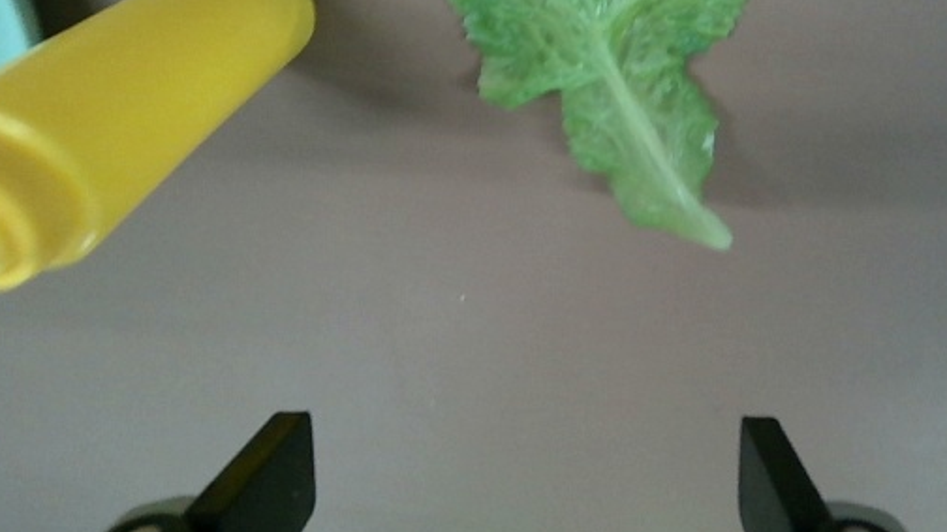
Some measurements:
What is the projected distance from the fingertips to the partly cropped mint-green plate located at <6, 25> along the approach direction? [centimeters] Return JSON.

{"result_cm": 14.1}

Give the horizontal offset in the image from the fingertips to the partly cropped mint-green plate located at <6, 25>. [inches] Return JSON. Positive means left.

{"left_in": 8.6}

